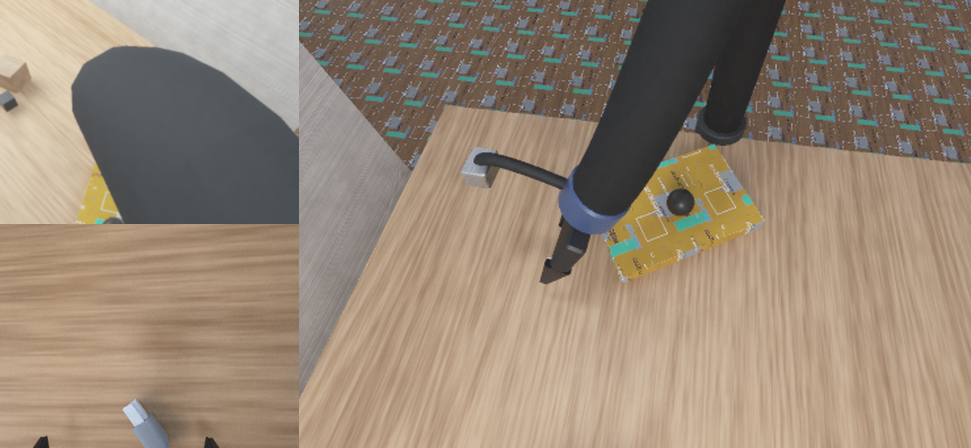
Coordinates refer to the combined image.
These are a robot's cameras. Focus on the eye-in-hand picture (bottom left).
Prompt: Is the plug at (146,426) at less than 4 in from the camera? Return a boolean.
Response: False

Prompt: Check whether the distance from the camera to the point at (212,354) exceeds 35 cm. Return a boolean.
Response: False

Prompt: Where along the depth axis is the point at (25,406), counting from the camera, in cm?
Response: 19.4 cm.

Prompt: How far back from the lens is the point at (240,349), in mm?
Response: 189 mm.

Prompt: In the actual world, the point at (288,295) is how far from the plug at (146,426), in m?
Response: 0.137 m.

